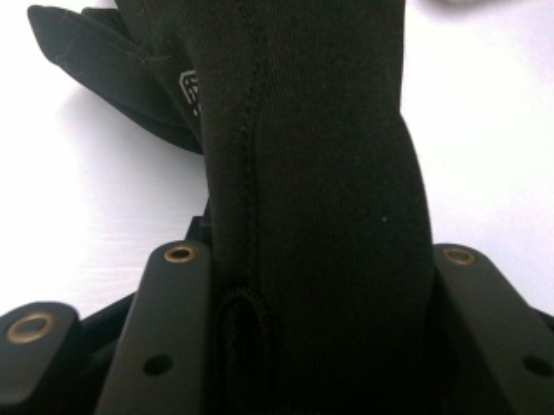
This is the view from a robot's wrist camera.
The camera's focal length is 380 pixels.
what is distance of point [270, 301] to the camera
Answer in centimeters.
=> Roughly 7.1 centimeters.
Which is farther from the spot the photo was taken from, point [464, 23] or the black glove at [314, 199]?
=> Point [464, 23] lies farther out.
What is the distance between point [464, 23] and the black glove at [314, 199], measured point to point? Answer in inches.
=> Just about 4.9 inches.
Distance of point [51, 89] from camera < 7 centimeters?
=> nope
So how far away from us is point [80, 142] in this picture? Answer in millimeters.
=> I'd estimate 132 millimeters.
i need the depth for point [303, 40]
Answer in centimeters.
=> 6.8 centimeters or so.
